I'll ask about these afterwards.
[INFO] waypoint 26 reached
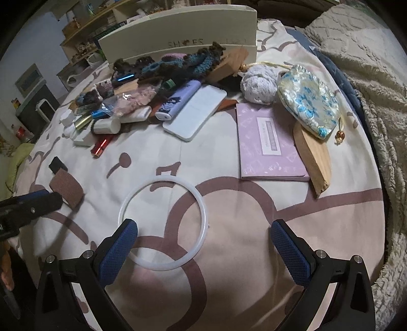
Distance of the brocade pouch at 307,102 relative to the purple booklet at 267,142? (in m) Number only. 0.061
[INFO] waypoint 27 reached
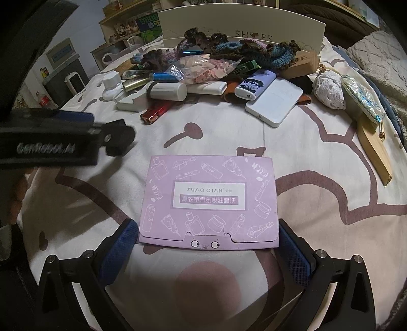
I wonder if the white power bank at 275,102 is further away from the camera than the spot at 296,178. yes
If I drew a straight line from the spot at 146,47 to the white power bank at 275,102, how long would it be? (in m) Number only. 0.431
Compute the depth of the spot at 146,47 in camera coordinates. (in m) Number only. 0.323
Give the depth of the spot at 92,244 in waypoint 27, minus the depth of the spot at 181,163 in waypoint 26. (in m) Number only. -0.055
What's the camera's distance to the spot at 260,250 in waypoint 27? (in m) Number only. 0.085
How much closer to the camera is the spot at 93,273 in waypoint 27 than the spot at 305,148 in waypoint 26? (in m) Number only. 0.070
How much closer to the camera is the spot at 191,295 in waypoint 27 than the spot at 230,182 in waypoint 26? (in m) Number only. 0.059
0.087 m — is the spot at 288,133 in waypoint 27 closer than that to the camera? no
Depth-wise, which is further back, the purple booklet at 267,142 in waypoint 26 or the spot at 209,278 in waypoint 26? purple booklet at 267,142 in waypoint 26
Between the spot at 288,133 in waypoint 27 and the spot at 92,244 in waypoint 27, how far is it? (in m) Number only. 0.192
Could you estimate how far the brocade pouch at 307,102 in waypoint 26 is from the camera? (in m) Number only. 0.115
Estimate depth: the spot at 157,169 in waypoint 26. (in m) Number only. 0.146
